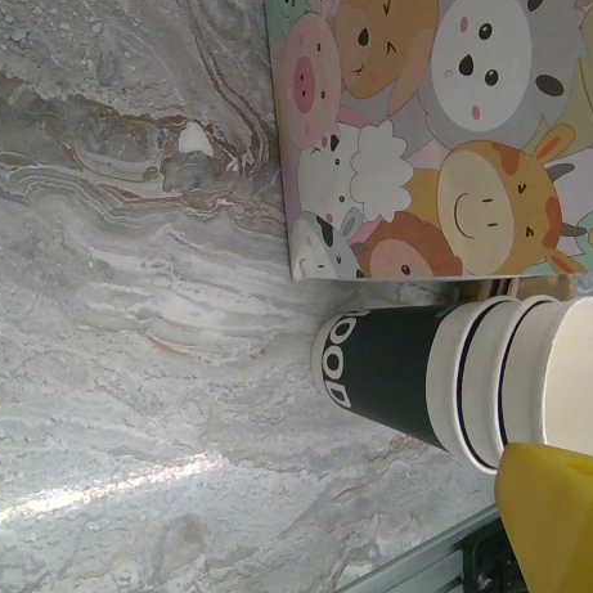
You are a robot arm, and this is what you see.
Question: Which side should I shove the cartoon-printed bag at pixel (457, 111) from, right or left, so it slides out of the frame across the closer side edge?
Answer: left

Question: Someone sees this photo reflected in a mirror. Which half, right or left, should they look at to find the part of the cartoon-printed bag at pixel (457, 111)?
Answer: left

